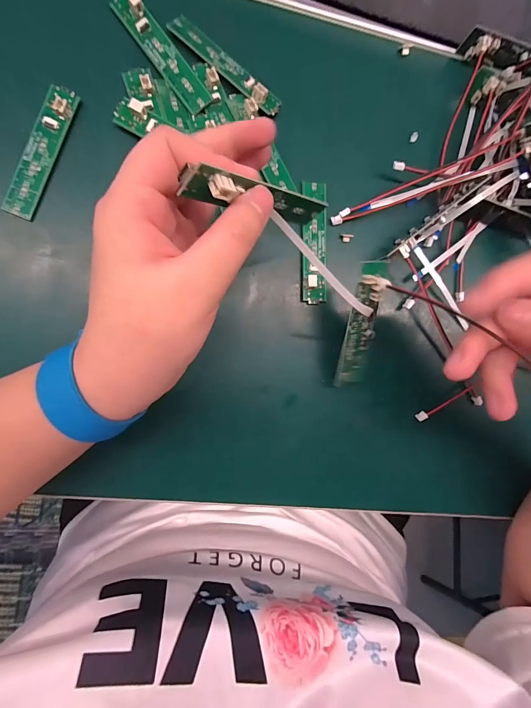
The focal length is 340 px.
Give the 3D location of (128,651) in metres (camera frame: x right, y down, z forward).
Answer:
(-0.058, 0.125, 0.142)

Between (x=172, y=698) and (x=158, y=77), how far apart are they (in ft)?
1.094

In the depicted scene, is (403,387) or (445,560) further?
(445,560)

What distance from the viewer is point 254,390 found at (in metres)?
0.239

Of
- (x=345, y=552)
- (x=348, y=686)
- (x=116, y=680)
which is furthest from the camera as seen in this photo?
(x=345, y=552)

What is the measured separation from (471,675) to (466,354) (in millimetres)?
168

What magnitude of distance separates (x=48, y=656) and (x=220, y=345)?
17.0cm

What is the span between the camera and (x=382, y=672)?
16.6 cm

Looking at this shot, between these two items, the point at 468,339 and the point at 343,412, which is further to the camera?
the point at 343,412

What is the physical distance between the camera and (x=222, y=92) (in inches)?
9.09

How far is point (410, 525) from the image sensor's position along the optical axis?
3.373 ft

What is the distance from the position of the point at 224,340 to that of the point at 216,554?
0.147 metres

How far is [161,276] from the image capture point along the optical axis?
131 millimetres

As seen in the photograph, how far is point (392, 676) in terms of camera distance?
16.5 centimetres

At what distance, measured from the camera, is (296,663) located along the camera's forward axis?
157 mm

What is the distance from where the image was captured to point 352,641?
167 mm

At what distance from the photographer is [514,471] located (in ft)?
0.870

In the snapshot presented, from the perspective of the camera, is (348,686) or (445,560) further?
(445,560)

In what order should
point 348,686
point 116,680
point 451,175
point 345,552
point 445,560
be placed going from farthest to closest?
point 445,560
point 345,552
point 451,175
point 348,686
point 116,680

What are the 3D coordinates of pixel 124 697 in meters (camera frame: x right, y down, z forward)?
(-0.056, 0.137, 0.134)

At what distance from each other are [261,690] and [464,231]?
1.008 ft

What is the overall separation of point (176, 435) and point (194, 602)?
0.294 ft

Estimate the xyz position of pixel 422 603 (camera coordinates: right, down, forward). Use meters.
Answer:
(0.451, 0.721, 0.977)
